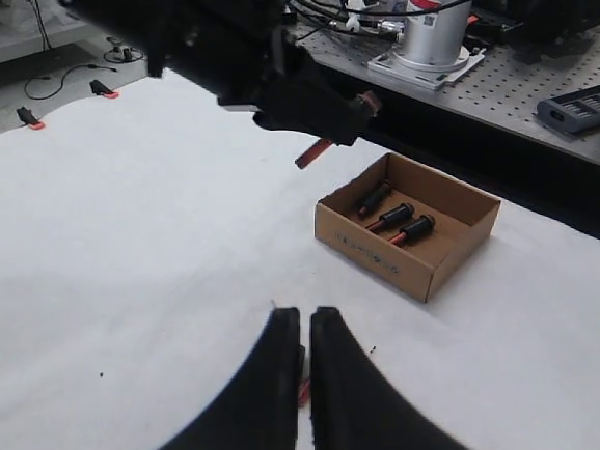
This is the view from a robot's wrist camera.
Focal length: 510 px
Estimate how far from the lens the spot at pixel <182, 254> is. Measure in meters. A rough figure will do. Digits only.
0.56
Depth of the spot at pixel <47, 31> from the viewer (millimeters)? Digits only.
2254
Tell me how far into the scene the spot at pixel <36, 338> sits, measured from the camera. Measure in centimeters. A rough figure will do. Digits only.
48
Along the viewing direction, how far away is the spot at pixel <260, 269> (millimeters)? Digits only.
548
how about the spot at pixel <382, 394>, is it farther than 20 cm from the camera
No
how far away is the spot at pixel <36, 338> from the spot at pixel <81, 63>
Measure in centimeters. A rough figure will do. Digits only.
233
